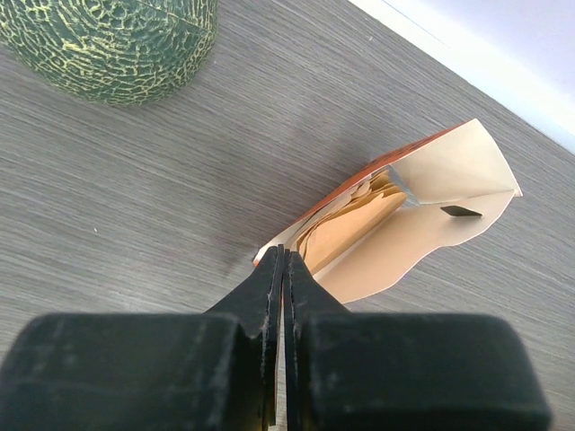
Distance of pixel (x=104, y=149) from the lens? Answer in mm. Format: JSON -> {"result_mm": 248}
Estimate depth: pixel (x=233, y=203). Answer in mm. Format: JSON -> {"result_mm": 278}
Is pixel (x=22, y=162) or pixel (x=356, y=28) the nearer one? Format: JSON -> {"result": "pixel (x=22, y=162)"}
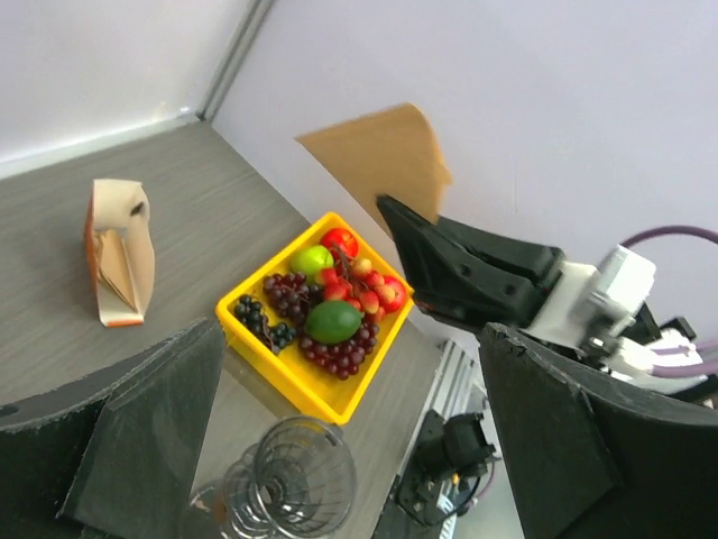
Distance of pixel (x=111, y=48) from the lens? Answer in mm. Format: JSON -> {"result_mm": 614}
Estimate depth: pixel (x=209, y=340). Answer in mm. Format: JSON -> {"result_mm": 133}
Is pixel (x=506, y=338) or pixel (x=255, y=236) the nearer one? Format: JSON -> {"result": "pixel (x=506, y=338)"}
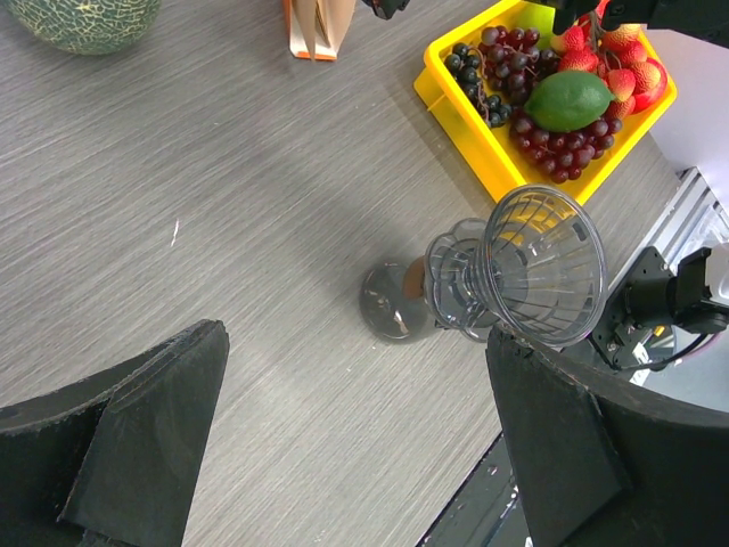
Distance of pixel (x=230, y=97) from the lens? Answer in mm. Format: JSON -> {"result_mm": 430}
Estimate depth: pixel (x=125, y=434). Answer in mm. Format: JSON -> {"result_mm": 85}
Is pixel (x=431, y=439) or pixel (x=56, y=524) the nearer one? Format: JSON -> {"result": "pixel (x=56, y=524)"}
